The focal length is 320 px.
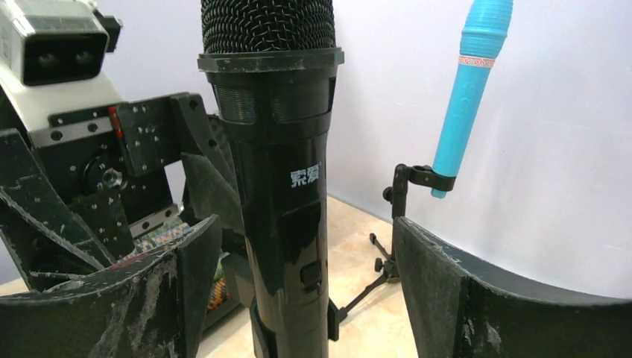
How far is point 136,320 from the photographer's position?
0.076 meters

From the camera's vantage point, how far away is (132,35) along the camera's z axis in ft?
1.968

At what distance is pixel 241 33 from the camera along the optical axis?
0.094 m

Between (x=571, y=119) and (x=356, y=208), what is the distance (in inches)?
17.44

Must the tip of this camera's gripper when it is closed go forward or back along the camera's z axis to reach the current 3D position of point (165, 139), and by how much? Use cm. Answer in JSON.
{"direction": "forward", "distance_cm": 9.0}

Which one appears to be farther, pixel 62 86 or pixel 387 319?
pixel 387 319

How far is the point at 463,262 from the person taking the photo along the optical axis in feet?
0.305

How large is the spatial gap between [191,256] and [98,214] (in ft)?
0.449

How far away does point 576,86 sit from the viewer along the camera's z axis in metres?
0.399

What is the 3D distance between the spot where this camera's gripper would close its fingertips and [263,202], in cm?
3.7

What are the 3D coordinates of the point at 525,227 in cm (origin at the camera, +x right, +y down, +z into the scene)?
(32.5, 7.1, 49.7)

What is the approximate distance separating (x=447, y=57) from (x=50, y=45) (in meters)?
0.501

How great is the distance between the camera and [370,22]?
0.593m

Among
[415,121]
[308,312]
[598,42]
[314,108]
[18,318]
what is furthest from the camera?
[415,121]

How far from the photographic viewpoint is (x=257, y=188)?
0.379 feet

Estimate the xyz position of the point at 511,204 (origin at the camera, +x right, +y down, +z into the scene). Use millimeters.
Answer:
(307, 37, 503)

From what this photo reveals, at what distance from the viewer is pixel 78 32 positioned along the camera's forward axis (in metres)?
0.174

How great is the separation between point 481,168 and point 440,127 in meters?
0.095

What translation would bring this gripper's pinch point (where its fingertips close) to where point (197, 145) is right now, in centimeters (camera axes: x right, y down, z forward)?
(-8.3, -4.6, 8.7)

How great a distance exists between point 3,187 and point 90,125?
0.065 metres

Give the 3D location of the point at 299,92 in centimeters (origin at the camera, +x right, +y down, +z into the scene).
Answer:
(-0.5, -2.7, 10.0)

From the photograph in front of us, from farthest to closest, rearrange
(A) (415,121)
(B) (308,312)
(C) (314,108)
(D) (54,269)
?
(A) (415,121) → (D) (54,269) → (B) (308,312) → (C) (314,108)

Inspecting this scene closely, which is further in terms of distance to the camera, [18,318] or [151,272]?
[151,272]

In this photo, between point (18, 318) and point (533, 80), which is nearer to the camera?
point (18, 318)

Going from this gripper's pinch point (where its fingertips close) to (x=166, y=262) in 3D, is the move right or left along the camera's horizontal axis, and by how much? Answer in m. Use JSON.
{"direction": "left", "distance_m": 0.040}

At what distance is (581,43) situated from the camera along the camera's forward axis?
0.383m

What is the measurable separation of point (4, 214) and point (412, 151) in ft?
1.862
